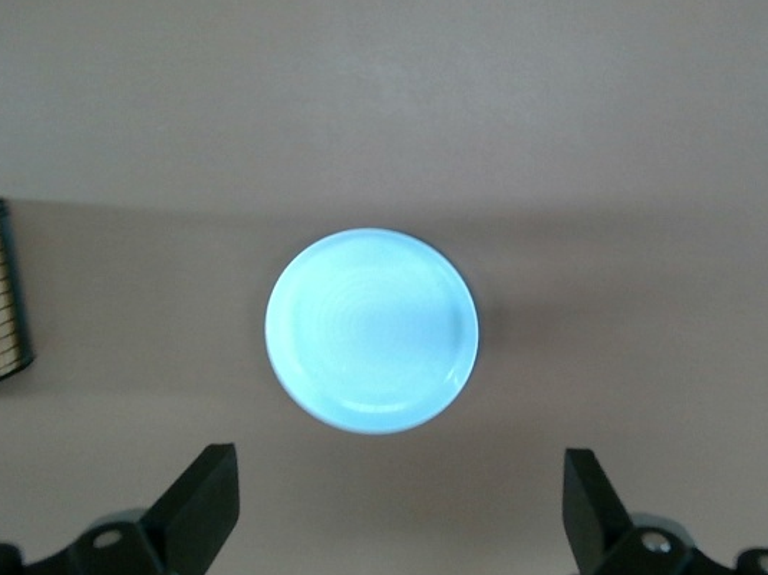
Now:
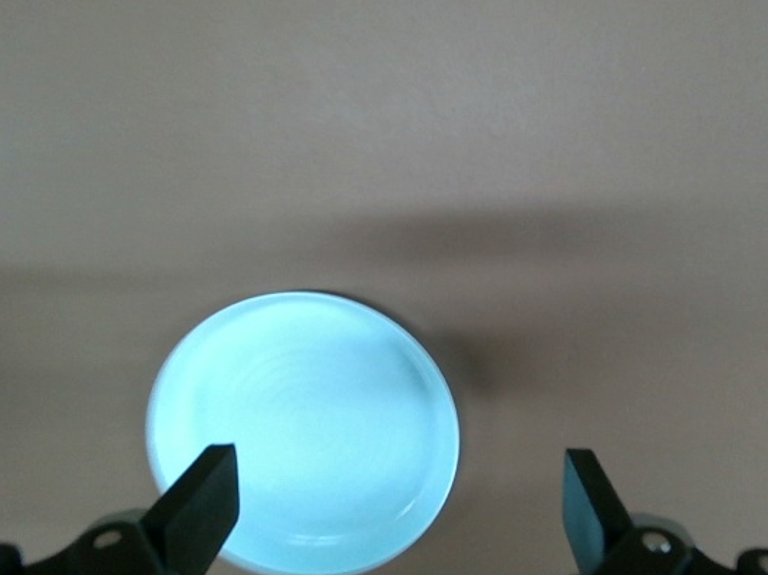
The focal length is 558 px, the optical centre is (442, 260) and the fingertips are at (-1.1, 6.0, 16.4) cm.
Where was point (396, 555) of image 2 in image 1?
[423, 422]
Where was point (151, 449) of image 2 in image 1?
[263, 340]
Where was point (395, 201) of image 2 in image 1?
[438, 169]
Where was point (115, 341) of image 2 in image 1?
[242, 264]
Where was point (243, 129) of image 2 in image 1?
[335, 117]
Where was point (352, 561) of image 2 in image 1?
[393, 422]
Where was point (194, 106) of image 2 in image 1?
[302, 100]
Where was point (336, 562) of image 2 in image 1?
[383, 423]
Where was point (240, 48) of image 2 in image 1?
[335, 60]
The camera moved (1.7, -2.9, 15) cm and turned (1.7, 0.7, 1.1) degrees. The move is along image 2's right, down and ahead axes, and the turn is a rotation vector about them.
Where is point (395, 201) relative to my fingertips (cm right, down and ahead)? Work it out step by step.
In image 1: (438, 169)
Lens distortion: small
With the camera's turn undone = (438, 169) rotated by (-1.7, -0.7, -1.1) degrees = (430, 186)
Parallax in x = 430 − 395 = 35 px
Pixels from centre = 430 − 442 = -12 px
Depth = (focal length × move right − pixels from centre × move ahead) ÷ parallax = (558 × 1.7 − (-12) × 15) ÷ 35 = (948.6 − (-180)) ÷ 35 = 1128.6 ÷ 35 = 32.2 cm
Right of the camera = (x − centre x) × depth ÷ focal length = (395 − 442) × 32.2 ÷ 558 = -2.7 cm
Down from the camera = (y − centre y) × depth ÷ focal length = (201 − 260) × 32.2 ÷ 558 = -3.4 cm
Offset = (right, down, depth) − fingertips = (-2.7, -3.4, 32.2) − (-1.1, 6.0, 16.4) = (-1.6, -9.4, 15.8) cm
If I closed now, would that point be between the fingertips? no
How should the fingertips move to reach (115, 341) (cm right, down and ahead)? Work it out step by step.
In image 1: (242, 264)
Lens distortion: small
With the camera's turn undone = (242, 264) rotated by (-1.7, -0.7, -1.1) degrees = (234, 285)
Parallax in x = 234 − 115 = 119 px
Pixels from centre = 234 − 442 = -208 px
Depth = (focal length × move right − pixels from centre × move ahead) ÷ parallax = (558 × 1.7 − (-208) × 15) ÷ 119 = (948.6 − (-3120)) ÷ 119 = 4068.6 ÷ 119 = 34.2 cm
Right of the camera ≈ -20.3 cm
Down from the camera ≈ 5.1 cm
Offset = (right, down, depth) − fingertips = (-20.3, 5.1, 34.2) − (-1.1, 6.0, 16.4) = (-19.2, -0.9, 17.8) cm
If I closed now, would that point be between the fingertips? no
